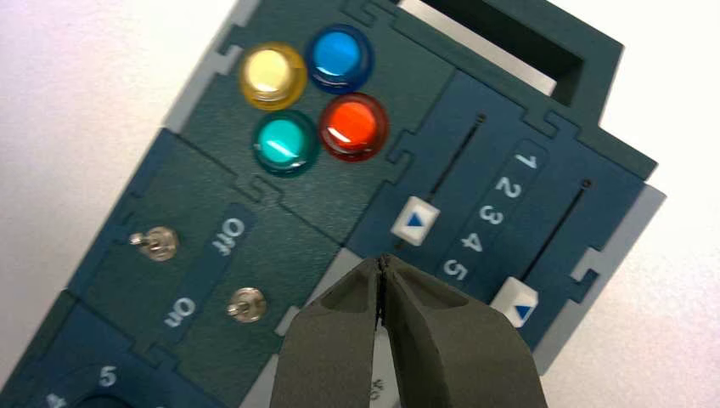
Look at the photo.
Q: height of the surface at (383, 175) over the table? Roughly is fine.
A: About 9 cm.
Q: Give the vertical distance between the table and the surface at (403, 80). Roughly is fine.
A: About 9 cm.
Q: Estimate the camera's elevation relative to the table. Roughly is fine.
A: About 26 cm.
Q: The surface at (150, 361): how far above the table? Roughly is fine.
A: About 9 cm.
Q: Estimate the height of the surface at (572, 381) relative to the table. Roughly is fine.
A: About 0 cm.
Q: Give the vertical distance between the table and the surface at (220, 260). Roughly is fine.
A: About 9 cm.
